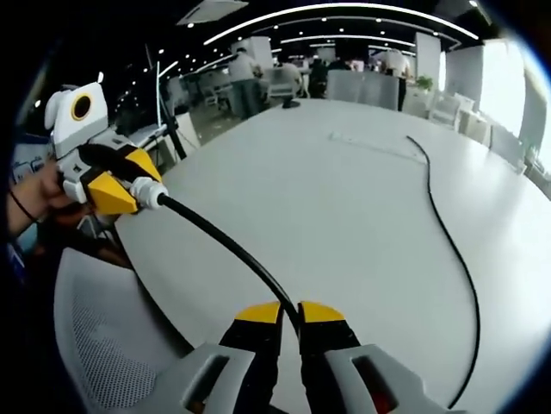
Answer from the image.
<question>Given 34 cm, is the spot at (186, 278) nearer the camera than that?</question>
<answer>Yes.</answer>
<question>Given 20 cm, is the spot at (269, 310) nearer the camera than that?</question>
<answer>Yes.</answer>
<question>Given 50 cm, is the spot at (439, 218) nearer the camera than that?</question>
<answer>Yes.</answer>
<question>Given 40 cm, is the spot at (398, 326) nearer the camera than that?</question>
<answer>Yes.</answer>
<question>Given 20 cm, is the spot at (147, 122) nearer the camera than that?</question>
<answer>No.</answer>
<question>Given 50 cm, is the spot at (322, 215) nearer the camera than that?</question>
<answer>Yes.</answer>
